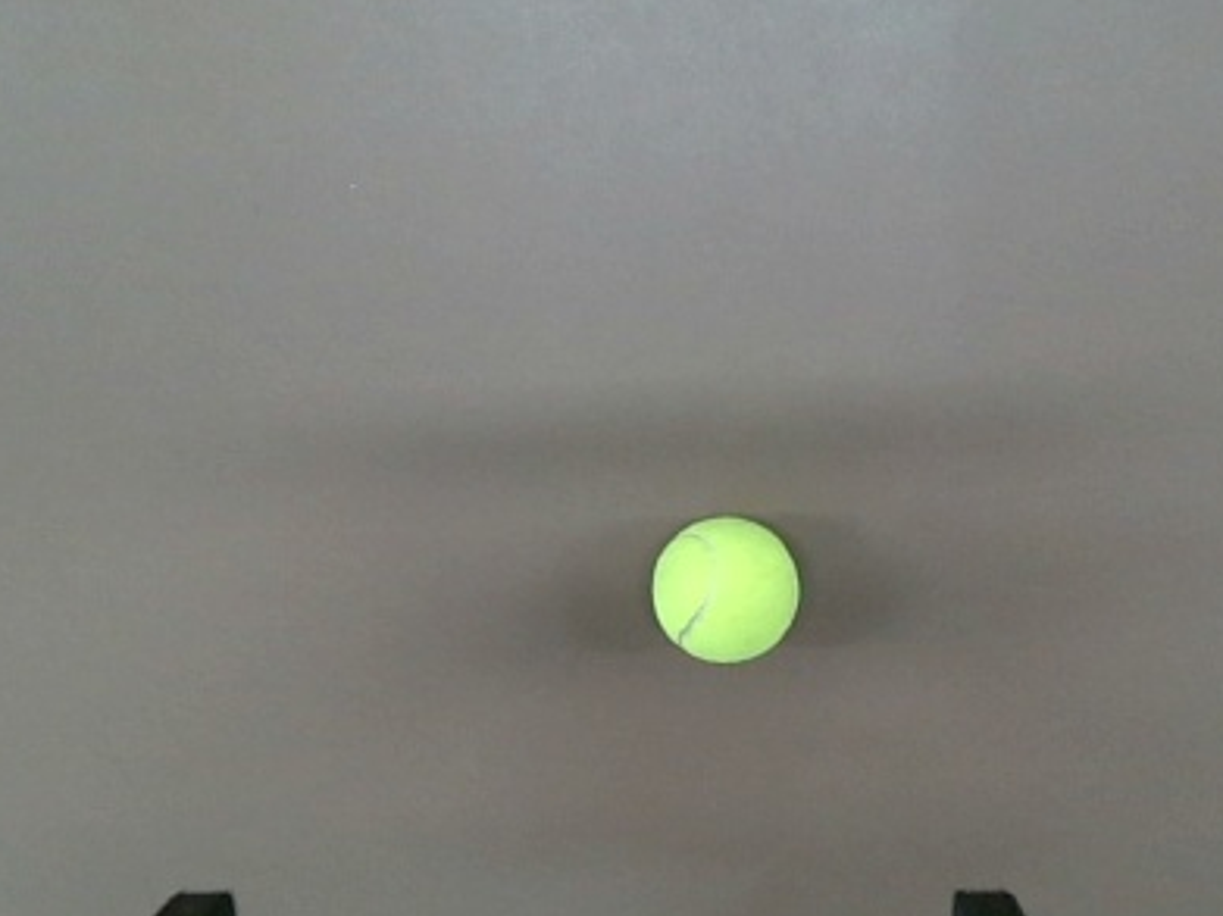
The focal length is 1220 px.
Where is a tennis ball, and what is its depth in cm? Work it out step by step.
Position in the image: (724, 576)
Opposite edges: (655, 589), (799, 589)
Span in the image = 799 - 655 = 144 px
Actual span ≈ 6.2 cm
Distance from the camera = focal length × actual span / span in the image = 1220 × 6.2 / 144 = 52.5 cm
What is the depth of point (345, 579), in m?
0.59
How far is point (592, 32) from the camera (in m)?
0.53
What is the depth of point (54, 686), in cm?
61.4
